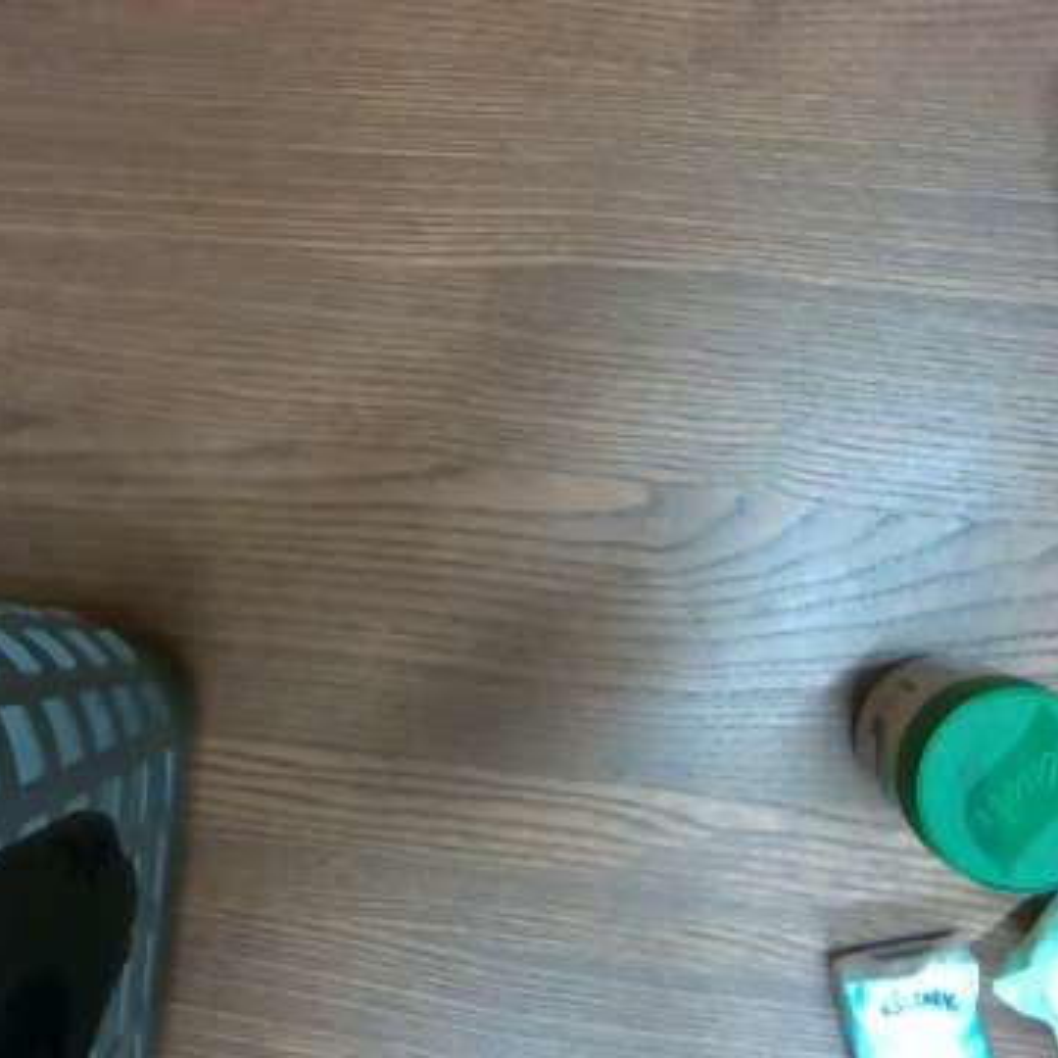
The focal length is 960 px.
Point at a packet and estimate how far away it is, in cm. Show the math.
Pixel: (903, 980)
Edge pixels: (841, 1012), (978, 993)
Span in pixels = √((978 - 841)² + (1012 - 993)²) = 138 px
True span ≈ 5.1 cm
Depth = focal length · true span / span in pixels = 960 · 5.1 / 138 = 35.5 cm
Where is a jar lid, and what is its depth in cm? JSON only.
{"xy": [1015, 780], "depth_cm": 29.7}
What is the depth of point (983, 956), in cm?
37.9
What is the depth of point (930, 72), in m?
0.387
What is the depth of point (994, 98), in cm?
38.5
